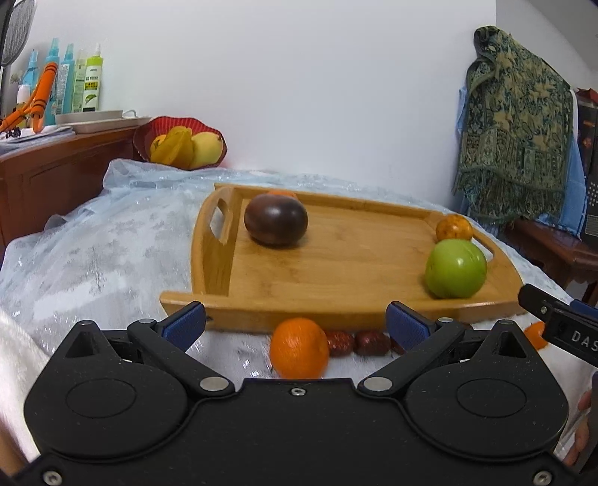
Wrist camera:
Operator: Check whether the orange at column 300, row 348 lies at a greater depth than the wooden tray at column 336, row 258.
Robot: nope
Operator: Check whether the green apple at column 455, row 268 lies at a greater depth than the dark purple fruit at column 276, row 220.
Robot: nope
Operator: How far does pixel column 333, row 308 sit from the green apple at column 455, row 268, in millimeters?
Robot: 114 mm
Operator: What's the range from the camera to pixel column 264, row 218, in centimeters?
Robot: 25.5 cm
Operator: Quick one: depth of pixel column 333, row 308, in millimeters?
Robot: 176 mm
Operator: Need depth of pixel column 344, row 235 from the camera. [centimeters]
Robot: 32.6 cm
